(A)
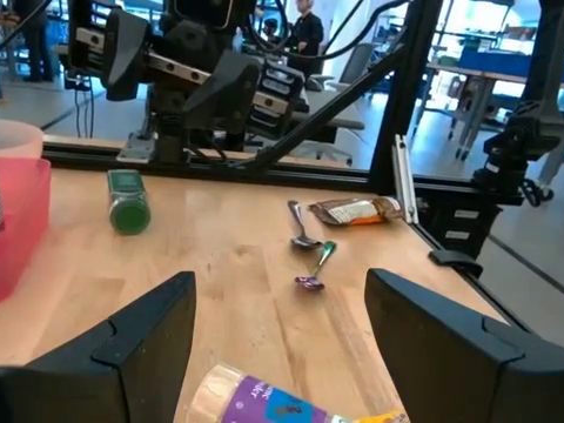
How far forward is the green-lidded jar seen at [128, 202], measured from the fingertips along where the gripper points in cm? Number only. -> 30.3
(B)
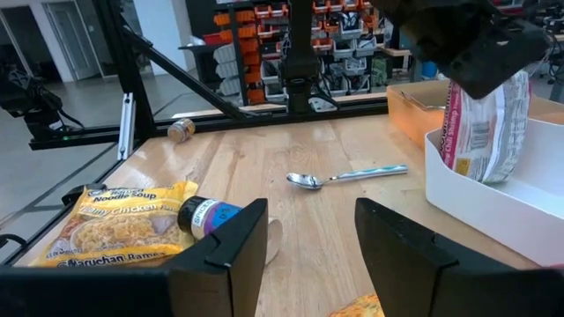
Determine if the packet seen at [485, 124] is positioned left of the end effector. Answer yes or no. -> No.
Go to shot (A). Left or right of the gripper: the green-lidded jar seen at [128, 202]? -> left
